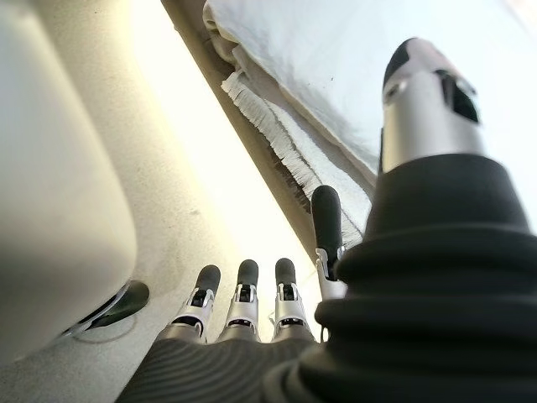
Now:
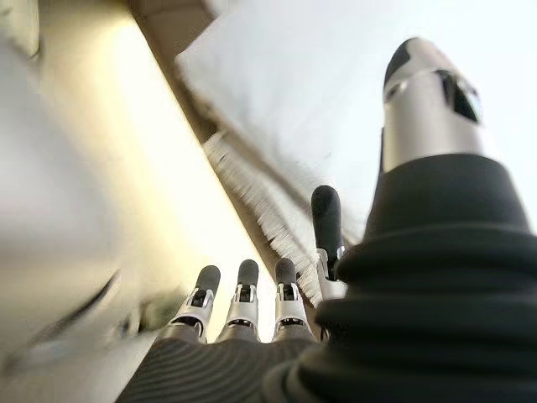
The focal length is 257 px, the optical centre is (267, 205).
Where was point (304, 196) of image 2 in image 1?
[311, 115]
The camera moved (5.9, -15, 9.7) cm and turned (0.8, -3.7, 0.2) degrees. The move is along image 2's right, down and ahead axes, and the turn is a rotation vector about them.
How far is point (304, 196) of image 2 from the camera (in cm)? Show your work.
Same point in image 1: (311, 115)
Lens distortion: small
Without the rotation = (311, 115) rotated by (-0.8, 3.7, -0.2) degrees = (328, 118)
Parallax in y = 118 - 196 = -78 px
Pixels from centre = 118 - 205 = -87 px
Depth = (focal length * move down - pixels from centre * move ahead) / parallax = (257 * (-15) - (-87) * 9.7) / (-78) = (-3855 - (-843.9)) / (-78) = -3011.1 / (-78) = 38.6 cm
